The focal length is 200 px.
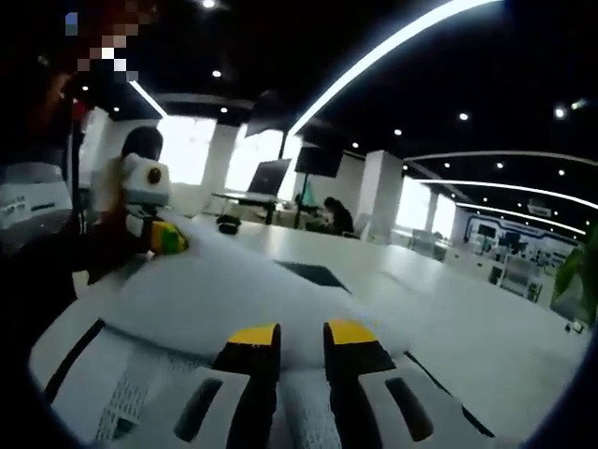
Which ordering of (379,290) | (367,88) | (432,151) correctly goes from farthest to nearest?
(432,151) > (367,88) > (379,290)

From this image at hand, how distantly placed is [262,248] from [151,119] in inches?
221.37

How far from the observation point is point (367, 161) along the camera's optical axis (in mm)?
4718

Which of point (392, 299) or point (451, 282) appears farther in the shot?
point (451, 282)

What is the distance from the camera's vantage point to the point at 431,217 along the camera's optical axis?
201.37 inches

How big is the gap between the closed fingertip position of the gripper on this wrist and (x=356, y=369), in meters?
0.066

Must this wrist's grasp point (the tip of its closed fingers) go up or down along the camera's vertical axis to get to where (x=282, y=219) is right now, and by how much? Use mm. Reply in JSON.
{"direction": "up", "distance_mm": 171}

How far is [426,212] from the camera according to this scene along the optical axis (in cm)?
505.0

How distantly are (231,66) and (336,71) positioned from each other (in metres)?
1.726

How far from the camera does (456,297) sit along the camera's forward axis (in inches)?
14.16

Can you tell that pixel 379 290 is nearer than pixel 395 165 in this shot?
Yes

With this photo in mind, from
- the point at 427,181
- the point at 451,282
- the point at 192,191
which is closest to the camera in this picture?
the point at 451,282

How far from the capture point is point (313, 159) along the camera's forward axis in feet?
6.932

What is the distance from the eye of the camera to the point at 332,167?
2.089 meters

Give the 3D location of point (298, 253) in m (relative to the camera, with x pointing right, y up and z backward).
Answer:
(-0.010, -0.064, -0.538)

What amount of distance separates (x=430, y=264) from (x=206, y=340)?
89.9cm

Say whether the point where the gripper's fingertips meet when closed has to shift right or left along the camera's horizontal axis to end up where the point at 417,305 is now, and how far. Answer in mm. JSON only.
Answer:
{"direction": "right", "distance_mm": 203}

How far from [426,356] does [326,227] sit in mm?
2391

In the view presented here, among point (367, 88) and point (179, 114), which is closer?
point (367, 88)

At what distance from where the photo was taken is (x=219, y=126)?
4.064 metres

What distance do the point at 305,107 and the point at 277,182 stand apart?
3.191m

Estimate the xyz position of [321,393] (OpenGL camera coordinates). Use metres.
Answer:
(0.015, -0.124, -0.111)

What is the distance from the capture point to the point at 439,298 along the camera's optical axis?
349mm

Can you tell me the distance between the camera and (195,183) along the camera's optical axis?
4122 mm

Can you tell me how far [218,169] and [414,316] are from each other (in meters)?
4.802

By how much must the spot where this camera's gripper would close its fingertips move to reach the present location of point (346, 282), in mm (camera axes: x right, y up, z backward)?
(77, -50, -255)

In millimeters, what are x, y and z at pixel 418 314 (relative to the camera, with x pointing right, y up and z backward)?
(194, -142, -267)
